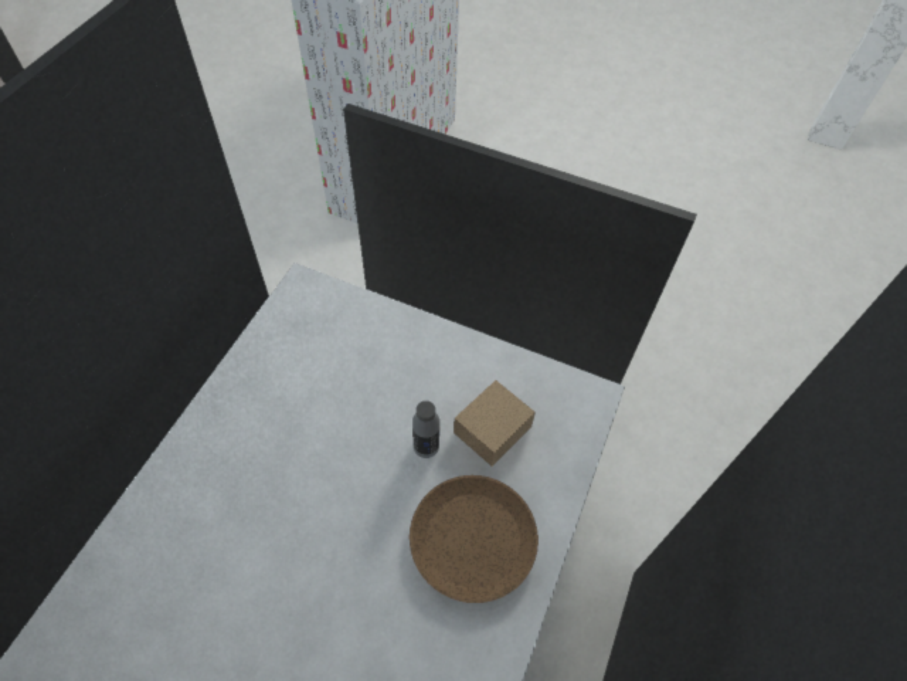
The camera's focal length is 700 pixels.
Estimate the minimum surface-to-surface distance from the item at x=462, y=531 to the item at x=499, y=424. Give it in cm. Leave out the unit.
2.8
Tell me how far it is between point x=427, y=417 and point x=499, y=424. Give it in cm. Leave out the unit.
14.2
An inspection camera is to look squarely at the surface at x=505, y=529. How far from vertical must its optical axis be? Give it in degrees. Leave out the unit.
0
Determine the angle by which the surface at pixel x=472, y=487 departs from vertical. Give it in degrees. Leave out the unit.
52
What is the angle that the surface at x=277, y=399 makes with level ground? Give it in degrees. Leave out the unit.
0
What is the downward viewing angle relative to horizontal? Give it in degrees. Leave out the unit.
56
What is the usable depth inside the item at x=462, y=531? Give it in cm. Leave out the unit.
1.8
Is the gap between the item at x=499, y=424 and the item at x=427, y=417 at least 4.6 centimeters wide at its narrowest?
No
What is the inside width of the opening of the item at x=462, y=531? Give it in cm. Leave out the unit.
18.8
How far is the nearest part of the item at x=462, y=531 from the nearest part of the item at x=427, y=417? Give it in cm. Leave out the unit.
5.6
